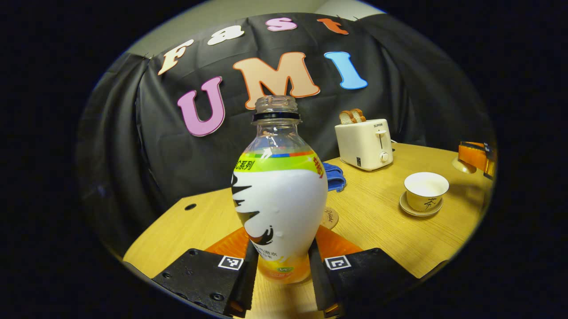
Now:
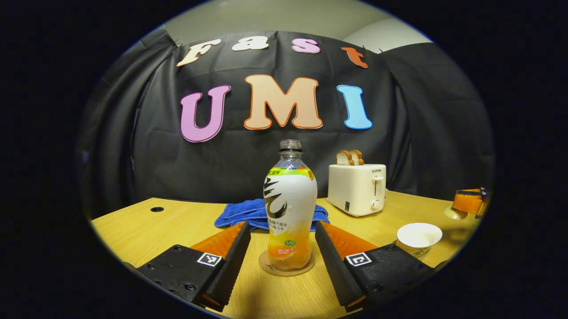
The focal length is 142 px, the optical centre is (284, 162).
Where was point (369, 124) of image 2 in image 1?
[364, 83]
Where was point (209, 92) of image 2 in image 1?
[202, 87]
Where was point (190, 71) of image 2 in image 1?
[175, 75]
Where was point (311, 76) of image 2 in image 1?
[296, 50]
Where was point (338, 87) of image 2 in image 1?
[325, 55]
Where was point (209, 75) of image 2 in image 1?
[196, 72]
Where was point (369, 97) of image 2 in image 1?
[358, 59]
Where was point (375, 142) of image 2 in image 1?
[374, 99]
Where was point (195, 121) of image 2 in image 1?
[198, 116]
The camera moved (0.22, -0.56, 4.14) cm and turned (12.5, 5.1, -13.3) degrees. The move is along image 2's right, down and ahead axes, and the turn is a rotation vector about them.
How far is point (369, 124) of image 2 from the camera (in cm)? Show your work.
Match in image 1: (364, 83)
Lens distortion: too large to triangulate
Depth by eye ≈ 61.8 cm
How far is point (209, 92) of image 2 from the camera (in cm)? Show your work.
Match in image 1: (202, 87)
Lens distortion: too large to triangulate
Depth by eye ≈ 55.7 cm
